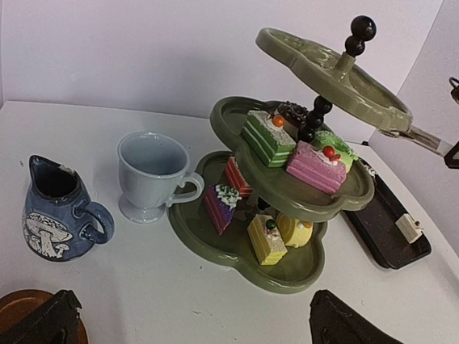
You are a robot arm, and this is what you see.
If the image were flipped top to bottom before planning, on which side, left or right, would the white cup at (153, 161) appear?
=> Left
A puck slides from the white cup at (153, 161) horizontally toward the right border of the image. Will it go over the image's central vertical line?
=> Yes
